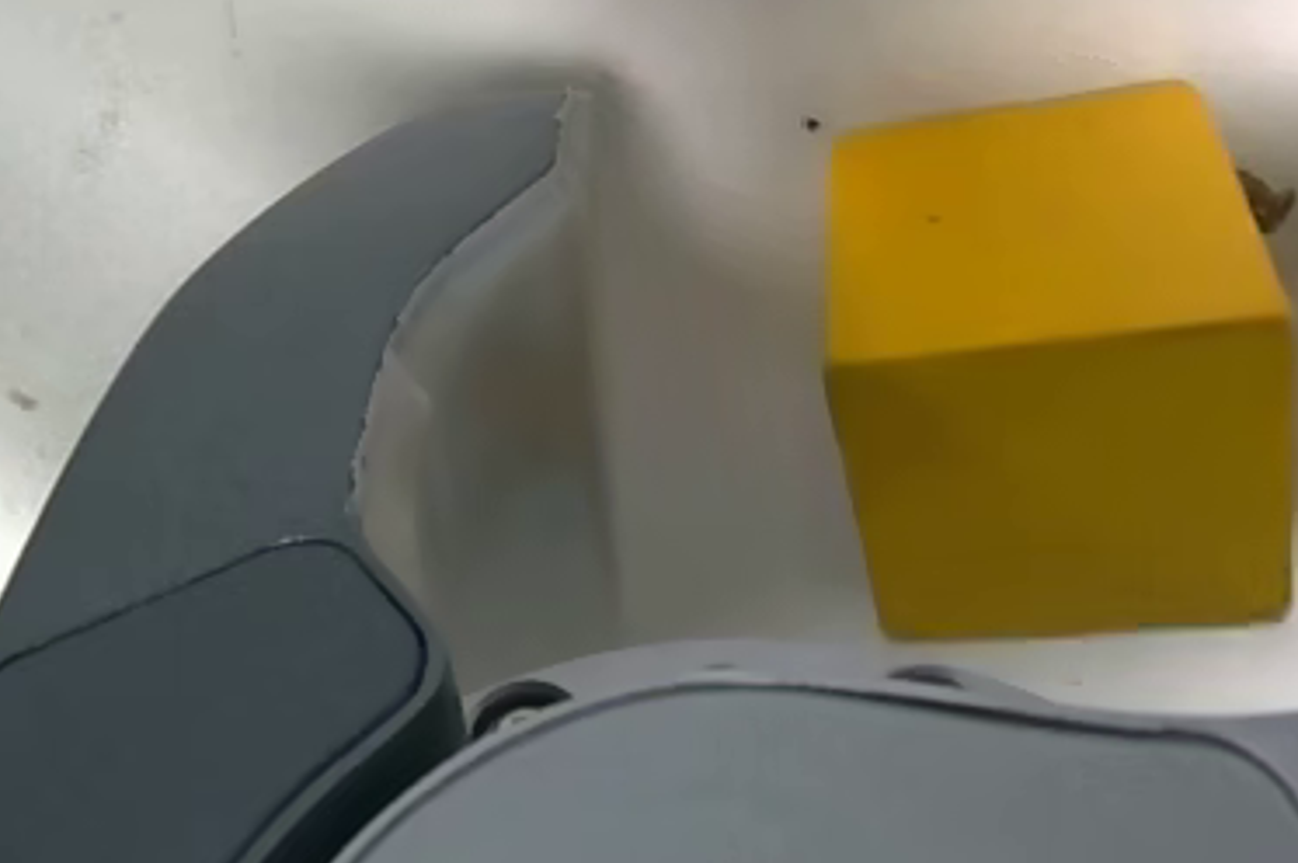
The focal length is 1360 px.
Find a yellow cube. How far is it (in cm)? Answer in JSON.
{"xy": [1056, 301], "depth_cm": 12.1}
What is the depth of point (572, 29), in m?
0.153
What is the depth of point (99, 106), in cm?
17.0
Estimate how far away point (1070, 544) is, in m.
0.129
